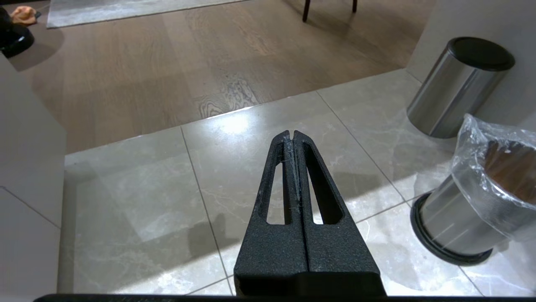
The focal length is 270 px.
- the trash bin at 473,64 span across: 21 cm
